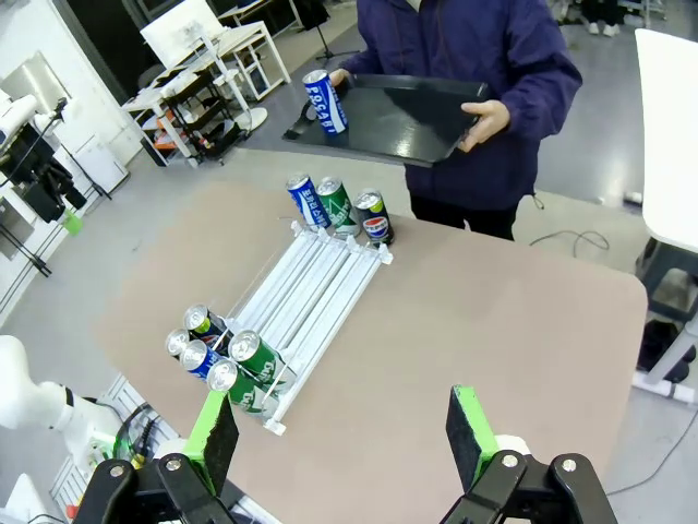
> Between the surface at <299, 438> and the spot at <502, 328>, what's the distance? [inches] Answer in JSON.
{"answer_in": 14.3}
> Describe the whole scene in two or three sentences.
Two black grippers with green tips reach over a light brown table where a white slotted rack has drink cans at both ends. Across the table, someone in a dark blue jacket holds a black tray with a blue can at its edge. The room around them has a grey floor, white furniture and other robot equipment.
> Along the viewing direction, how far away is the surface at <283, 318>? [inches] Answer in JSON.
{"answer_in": 29.0}
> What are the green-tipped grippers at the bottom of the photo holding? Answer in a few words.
Nothing; they are empty.
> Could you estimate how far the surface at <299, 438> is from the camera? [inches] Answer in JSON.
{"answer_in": 23.3}
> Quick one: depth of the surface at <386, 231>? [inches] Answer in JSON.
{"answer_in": 28.8}
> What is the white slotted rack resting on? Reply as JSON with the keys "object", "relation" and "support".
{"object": "white slotted rack", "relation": "on", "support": "table"}
